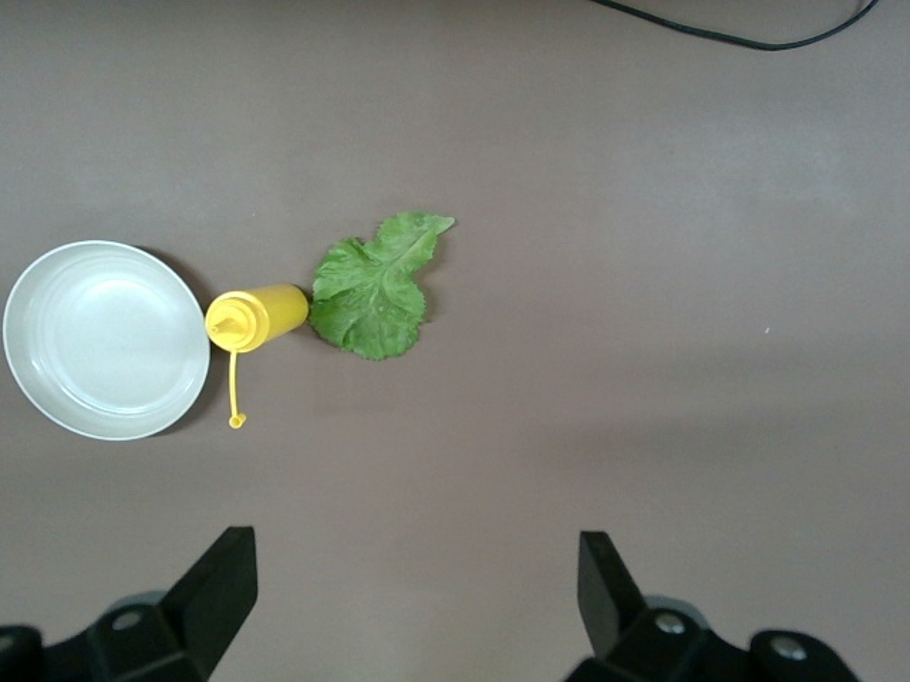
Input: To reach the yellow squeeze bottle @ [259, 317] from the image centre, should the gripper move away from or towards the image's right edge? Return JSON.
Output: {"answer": "away from"}
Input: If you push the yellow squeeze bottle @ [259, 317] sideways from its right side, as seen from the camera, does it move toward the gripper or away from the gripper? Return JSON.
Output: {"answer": "away from the gripper"}
